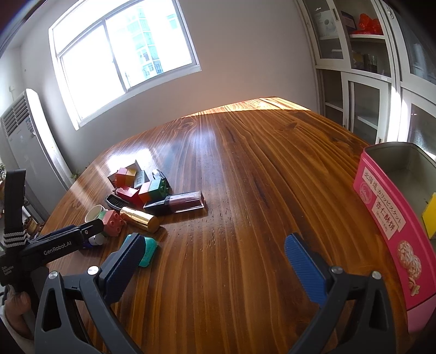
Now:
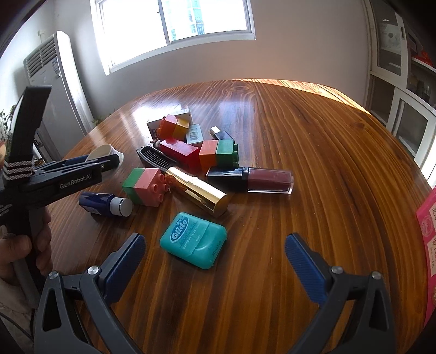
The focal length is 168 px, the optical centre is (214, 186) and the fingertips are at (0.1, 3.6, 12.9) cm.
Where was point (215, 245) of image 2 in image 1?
[149, 251]
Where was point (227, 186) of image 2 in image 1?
[158, 212]
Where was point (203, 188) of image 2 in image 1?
[141, 216]
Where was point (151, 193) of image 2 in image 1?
[110, 227]
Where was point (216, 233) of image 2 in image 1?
[147, 242]
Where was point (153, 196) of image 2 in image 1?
[112, 229]
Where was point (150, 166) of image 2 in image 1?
[111, 209]
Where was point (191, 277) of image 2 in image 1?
[138, 273]
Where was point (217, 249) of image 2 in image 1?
[150, 253]
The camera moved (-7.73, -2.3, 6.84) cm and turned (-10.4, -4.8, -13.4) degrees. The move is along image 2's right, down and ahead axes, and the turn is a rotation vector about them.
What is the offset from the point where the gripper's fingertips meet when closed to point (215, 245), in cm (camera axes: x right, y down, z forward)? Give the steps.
Match in image 1: (149, 251)
Lens distortion: too large to triangulate
Depth by eye ≈ 12.6 cm
Right of the camera ≈ 0.1 cm
Down from the camera ≈ 4.6 cm
Offset = (right, down, depth) - fingertips = (0.1, 4.6, 12.6) - (0.1, 3.6, 12.9) = (0.0, 1.0, -0.3) cm
Is that point where the fingertips would close? yes
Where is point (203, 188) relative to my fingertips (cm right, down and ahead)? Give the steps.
Match in image 1: (141, 216)
Lens distortion: too large to triangulate
Depth by eye ≈ 16.1 cm
Right of the camera = (x - centre x) × depth / focal length = (203 - 214) × 16.1 / 168 = -1.1 cm
Down from the camera = (y - centre y) × depth / focal length = (188 - 186) × 16.1 / 168 = 0.2 cm
Offset = (right, down, depth) - fingertips = (-1.1, 0.2, 16.1) - (0.1, 3.6, 12.9) = (-1.2, -3.4, 3.2) cm
Is that point where the fingertips would close? no
